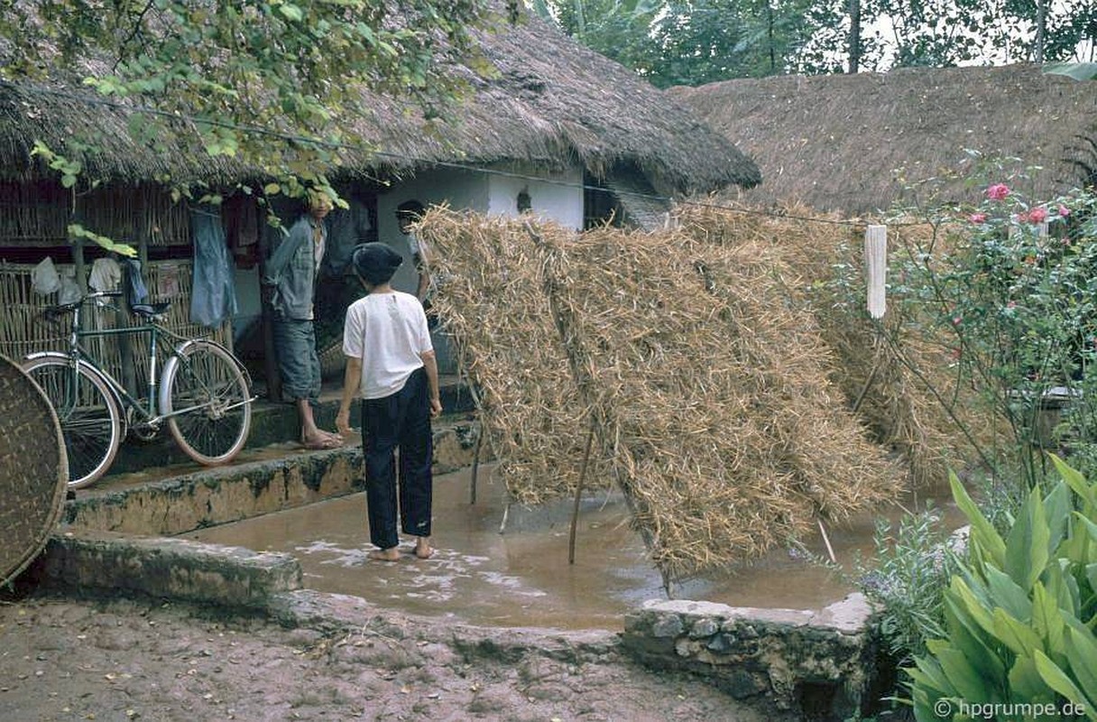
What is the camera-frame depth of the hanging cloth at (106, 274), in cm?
774.2
